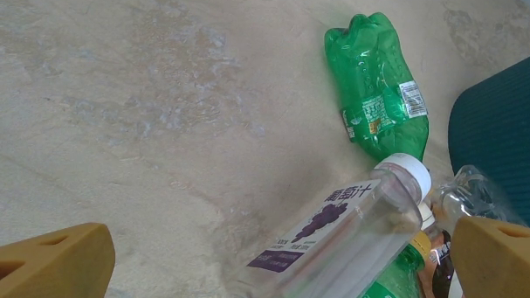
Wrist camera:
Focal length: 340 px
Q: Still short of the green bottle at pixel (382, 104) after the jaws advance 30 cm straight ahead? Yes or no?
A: No
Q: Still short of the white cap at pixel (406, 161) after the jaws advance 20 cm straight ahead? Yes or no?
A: No
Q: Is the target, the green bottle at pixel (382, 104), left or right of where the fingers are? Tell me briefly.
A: Right, judging by the image.
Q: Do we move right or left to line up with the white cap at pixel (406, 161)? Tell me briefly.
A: right
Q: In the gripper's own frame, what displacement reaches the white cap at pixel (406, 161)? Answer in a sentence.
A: Using the gripper's own axes, the move from the fingertips to the white cap at pixel (406, 161) is 9.6 cm to the right, 7.4 cm down and 14.4 cm forward.
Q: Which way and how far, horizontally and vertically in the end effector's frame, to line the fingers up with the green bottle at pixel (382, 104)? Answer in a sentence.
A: Go 8.6 cm to the right and 4.7 cm down.
